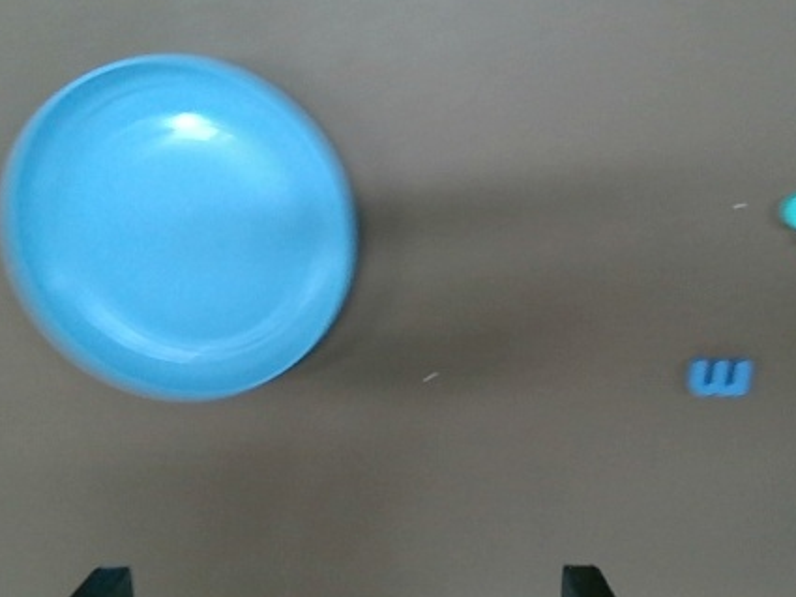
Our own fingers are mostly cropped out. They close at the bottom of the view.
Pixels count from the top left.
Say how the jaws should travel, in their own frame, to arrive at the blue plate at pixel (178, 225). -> 11.8 centimetres to the left; 8.7 centimetres up; 27.3 centimetres forward
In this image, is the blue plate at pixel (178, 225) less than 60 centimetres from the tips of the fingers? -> yes
